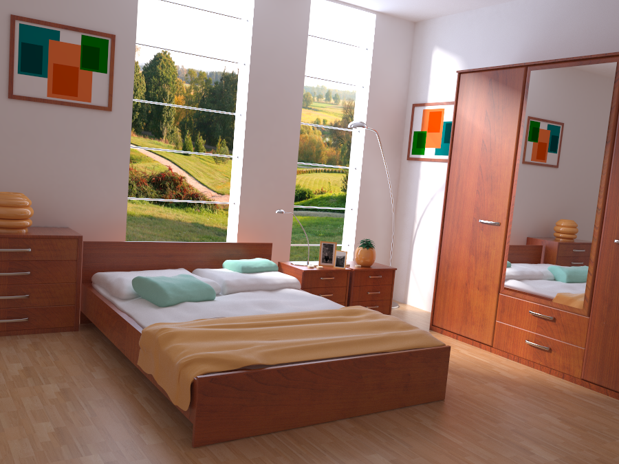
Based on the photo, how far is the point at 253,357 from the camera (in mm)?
2634

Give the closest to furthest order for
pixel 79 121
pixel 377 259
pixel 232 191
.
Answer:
1. pixel 79 121
2. pixel 232 191
3. pixel 377 259

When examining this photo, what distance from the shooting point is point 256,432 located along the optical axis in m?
2.62

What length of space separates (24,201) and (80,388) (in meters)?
1.37

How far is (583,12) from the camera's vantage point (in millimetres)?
4213

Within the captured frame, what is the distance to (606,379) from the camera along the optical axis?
139 inches

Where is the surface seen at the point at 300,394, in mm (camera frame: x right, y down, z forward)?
(-41, 725, 2716)

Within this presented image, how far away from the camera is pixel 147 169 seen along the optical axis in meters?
6.58

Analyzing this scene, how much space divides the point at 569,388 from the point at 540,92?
73.8 inches

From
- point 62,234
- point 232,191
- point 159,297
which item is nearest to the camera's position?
point 159,297

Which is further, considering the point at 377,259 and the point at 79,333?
the point at 377,259

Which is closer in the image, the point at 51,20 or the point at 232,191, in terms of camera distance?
the point at 51,20

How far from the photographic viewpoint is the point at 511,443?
2752mm

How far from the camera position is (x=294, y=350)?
9.23ft

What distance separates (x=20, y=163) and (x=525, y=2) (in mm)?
3793

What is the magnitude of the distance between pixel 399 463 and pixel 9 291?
2561 millimetres

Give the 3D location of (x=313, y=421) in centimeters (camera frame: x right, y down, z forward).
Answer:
(2, 86, 277)

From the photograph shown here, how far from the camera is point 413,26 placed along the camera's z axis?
18.5ft

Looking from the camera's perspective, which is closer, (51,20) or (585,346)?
(585,346)

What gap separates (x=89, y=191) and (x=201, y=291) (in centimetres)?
122

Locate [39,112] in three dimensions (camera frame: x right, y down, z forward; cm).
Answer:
(-176, -78, 403)

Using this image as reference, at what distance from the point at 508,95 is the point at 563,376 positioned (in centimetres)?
189

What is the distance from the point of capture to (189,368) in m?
2.54
